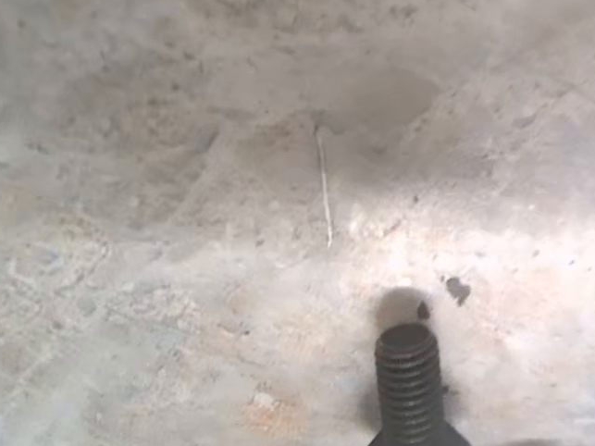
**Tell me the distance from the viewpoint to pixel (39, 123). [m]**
Roughly 0.129 metres

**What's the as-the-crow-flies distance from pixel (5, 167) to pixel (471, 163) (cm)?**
Roughly 8.9 centimetres

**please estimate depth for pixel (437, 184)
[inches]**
Roughly 4.8 inches

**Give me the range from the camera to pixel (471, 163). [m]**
Roughly 0.120 metres

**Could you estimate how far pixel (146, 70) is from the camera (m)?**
Roughly 0.121 metres

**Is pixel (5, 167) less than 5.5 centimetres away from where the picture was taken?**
No

